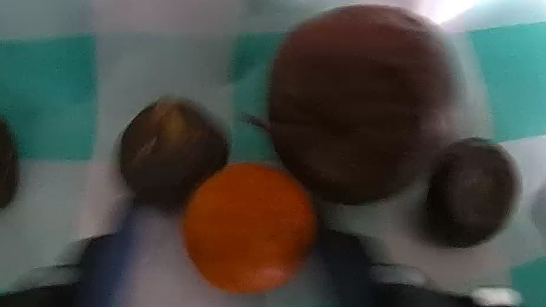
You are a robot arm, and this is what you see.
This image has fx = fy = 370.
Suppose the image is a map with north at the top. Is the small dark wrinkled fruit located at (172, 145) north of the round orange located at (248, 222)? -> yes
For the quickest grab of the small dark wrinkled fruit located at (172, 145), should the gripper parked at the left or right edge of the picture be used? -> left
